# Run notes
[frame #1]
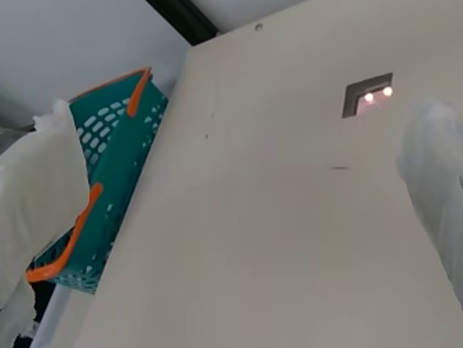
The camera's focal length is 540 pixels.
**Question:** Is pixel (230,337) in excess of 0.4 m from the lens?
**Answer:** yep

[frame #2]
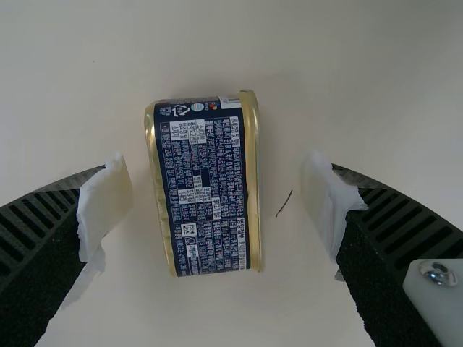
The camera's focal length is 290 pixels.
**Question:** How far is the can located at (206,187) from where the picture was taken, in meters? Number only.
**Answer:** 0.131

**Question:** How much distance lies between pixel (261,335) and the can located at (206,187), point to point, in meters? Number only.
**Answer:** 0.174

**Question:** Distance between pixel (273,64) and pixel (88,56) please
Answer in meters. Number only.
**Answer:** 0.103

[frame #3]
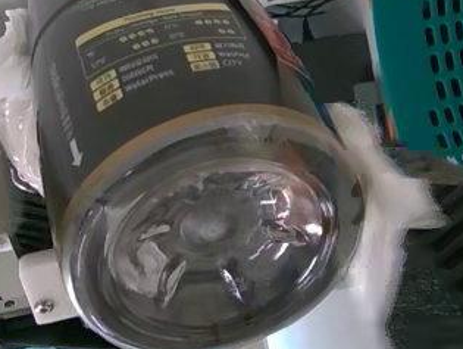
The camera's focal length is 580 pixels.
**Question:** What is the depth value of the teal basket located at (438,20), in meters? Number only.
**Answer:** 0.721

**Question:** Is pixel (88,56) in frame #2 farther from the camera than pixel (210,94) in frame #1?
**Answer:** nope

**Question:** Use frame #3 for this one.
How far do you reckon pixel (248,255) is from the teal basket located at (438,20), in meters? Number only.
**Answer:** 0.693

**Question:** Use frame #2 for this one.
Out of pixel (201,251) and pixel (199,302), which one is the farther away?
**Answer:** pixel (199,302)

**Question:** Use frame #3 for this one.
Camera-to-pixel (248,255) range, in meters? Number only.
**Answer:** 0.110

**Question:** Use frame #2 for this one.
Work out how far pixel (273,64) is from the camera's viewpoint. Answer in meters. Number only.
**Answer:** 0.170

